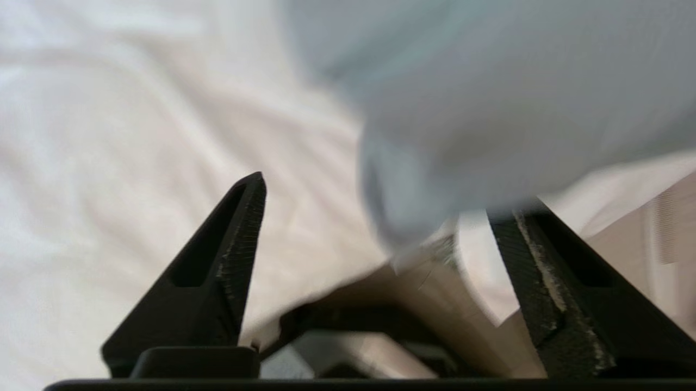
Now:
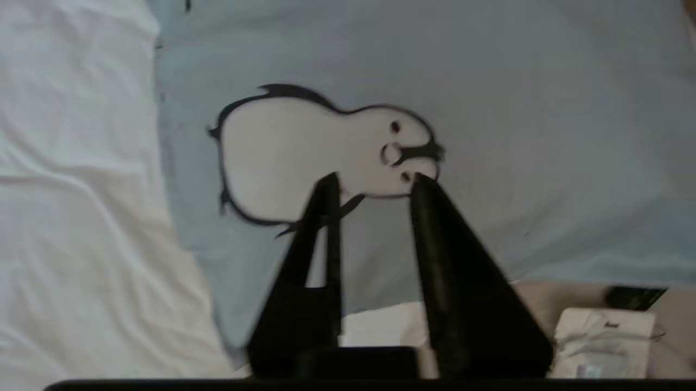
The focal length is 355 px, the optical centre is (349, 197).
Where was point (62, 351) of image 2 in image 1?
[150, 259]
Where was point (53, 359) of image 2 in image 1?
[143, 267]
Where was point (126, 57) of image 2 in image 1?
out of view
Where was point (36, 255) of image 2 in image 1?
[99, 153]
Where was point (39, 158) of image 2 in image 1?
[74, 30]
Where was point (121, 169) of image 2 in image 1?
[176, 36]
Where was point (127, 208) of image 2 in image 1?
[192, 88]
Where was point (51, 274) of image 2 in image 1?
[121, 175]
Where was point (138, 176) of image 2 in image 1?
[199, 44]
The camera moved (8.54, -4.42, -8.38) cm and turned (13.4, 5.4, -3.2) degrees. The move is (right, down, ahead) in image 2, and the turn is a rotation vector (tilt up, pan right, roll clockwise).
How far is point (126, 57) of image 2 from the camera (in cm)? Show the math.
Same point in image 1: out of view, so can't triangulate
Depth by eye ≈ 40.8 cm
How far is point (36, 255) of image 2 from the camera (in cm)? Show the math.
Same point in image 1: (99, 153)
Lens distortion: small
With the camera's turn undone = (99, 153) rotated by (-13.4, -5.4, 3.2) degrees = (48, 220)
Disparity in y = 220 - 255 = -35 px
Pixels from centre = 220 - 197 = 23 px
Depth = (focal length × move down - pixels from centre × move ahead) / disparity = (355 × (-4.42) - 23 × (-8.38)) / (-35) = (-1569.1 - (-192.74)) / (-35) = -1376.36 / (-35) = 39.3 cm
